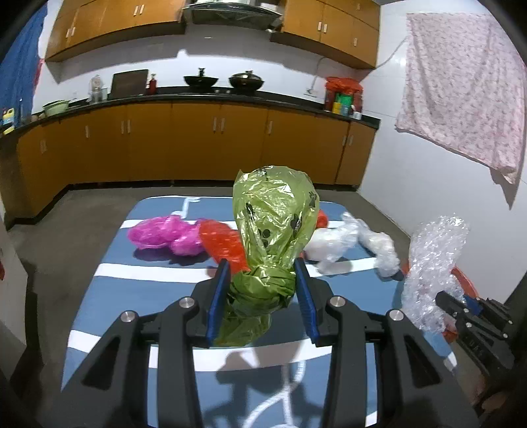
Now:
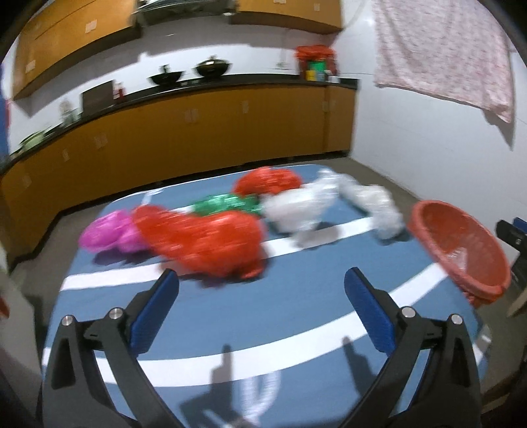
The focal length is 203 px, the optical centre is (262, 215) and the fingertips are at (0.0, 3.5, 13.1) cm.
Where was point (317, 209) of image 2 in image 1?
[341, 247]
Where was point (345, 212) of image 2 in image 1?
[358, 251]
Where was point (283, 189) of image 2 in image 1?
[317, 226]
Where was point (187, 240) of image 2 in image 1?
[242, 256]
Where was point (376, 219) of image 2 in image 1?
[380, 260]
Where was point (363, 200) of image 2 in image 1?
[373, 244]
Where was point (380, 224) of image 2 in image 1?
[382, 264]
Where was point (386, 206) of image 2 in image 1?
[389, 252]
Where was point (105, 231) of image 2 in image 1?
[161, 233]
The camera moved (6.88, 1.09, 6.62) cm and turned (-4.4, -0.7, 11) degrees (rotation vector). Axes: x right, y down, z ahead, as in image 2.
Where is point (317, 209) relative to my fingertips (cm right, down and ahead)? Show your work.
Same point in image 1: (341, 247)
Lens distortion: too large to triangulate
Estimated depth ≈ 23.6 cm
Right of the camera ≈ 6.6 cm
Down from the camera ≈ -0.7 cm
Offset = (right, down, depth) - fingertips = (6.6, -0.7, 23.6) - (0.0, 3.5, 13.1) = (6.6, -4.2, 10.5) cm
Between the fingers? no
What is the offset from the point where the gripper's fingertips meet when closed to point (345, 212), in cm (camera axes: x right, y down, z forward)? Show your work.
Same point in image 1: (358, 251)
Lens distortion: too large to triangulate
Estimated depth ≈ 31.4 cm
Right of the camera ≈ 13.7 cm
Down from the camera ≈ -0.5 cm
Offset = (right, down, depth) - fingertips = (13.7, -0.5, 31.4) - (0.0, 3.5, 13.1) = (13.7, -4.0, 18.3) cm
Between the fingers? no
